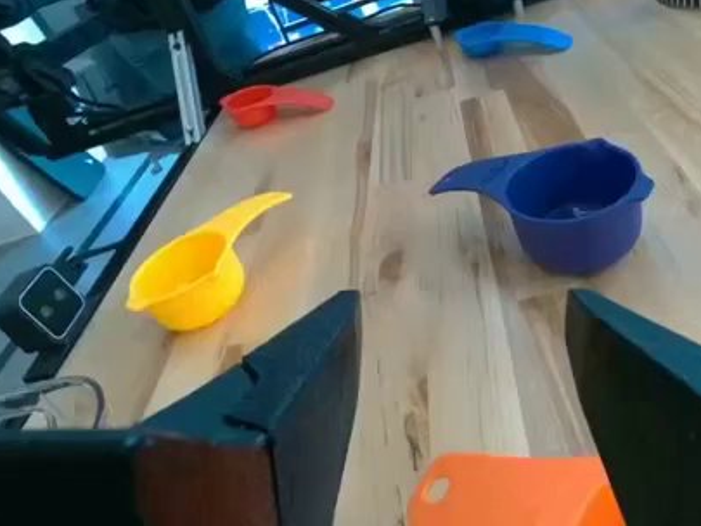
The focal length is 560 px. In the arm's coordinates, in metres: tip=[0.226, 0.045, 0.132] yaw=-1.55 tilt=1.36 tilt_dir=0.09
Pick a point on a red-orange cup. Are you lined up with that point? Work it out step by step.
Red-orange cup: pixel (520, 488)
Going straight down, the gripper lands: below the image
Error right in the image ≈ -0.008 m
Error up in the image ≈ 0.019 m
Image right, in the arm's axes = (cos(yaw), sin(yaw)) = (cos(-1.55), sin(-1.55)) = (0.021, -1.000)
Image up, in the arm's axes = (-sin(yaw), cos(yaw)) = (1.000, 0.021)
Move = error right × image right + error up × image up = -0.008 × (0.021, -1.000) + 0.019 × (1.000, 0.021) = (0.019, 0.008) m
New position = tip + move = (0.226, 0.045) + (0.019, 0.008) = (0.245, 0.053) m
Distance to move = √(0.019² + 0.008²) = 0.021 m
Lined up (within 0.02 m)? 0.021 ≥ 0.02, so no
